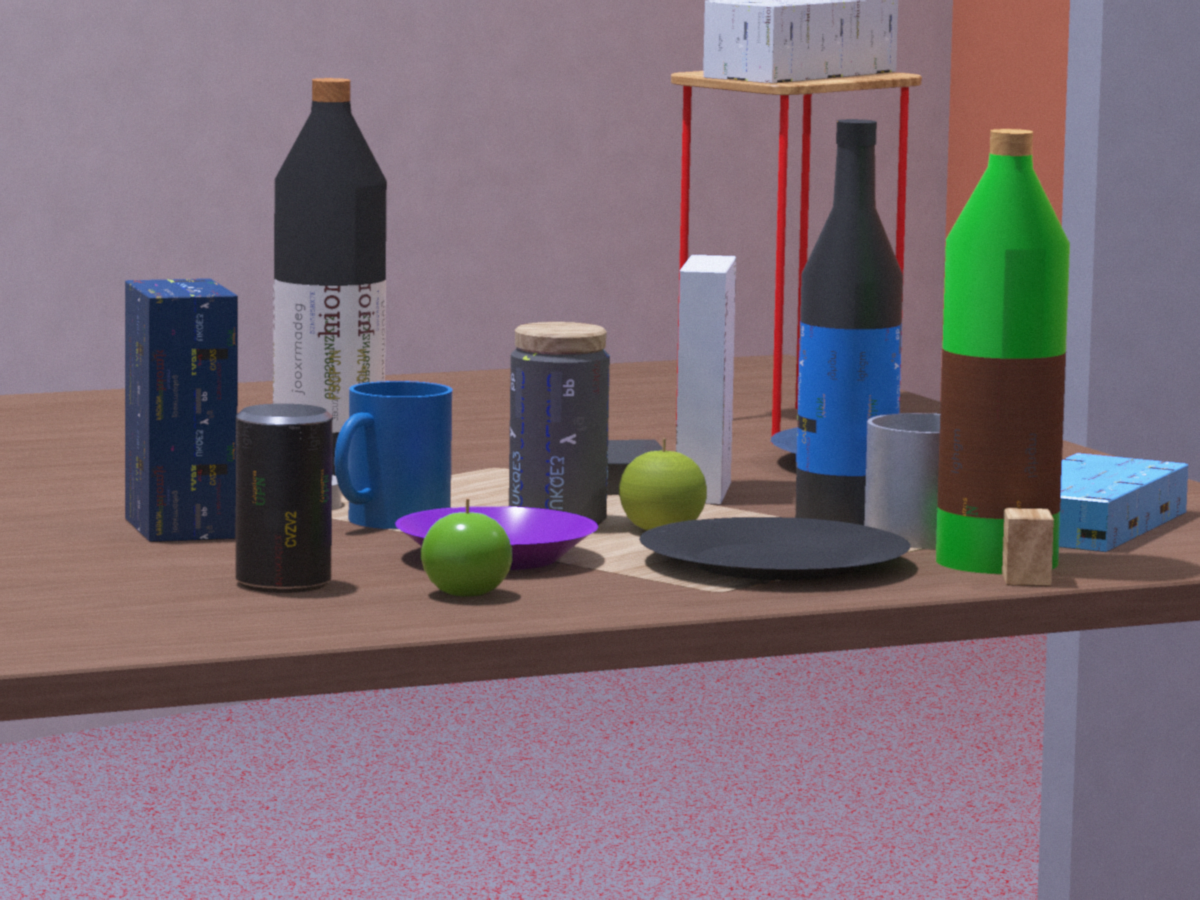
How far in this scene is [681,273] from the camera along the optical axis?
329.5cm

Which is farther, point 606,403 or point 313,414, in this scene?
point 606,403

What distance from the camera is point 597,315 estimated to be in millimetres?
7086

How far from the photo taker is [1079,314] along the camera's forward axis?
4.91 meters

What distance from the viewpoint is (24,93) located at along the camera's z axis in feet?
20.65

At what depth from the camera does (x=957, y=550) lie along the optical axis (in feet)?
10.13

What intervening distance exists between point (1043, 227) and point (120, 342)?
3569 millimetres

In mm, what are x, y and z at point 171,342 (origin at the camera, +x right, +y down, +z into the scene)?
(-308, -77, 3117)

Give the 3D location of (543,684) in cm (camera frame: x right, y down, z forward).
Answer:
(-9.0, 37.2, 688.4)

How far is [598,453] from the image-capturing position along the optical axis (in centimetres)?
320.3

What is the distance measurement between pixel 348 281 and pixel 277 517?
445 millimetres

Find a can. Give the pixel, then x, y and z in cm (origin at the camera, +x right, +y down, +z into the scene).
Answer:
(284, 497), at (-21.5, 3.2, 295.4)

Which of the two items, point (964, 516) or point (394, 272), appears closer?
point (964, 516)

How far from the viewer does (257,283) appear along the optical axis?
6620 millimetres

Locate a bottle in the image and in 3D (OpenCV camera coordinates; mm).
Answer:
[329,260], at (-210, -147, 3358)

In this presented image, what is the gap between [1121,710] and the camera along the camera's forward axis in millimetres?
4994

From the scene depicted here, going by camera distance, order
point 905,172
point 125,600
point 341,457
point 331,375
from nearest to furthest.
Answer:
point 125,600, point 341,457, point 331,375, point 905,172

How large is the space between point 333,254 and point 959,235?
54.7 cm

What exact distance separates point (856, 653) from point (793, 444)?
11.995 ft
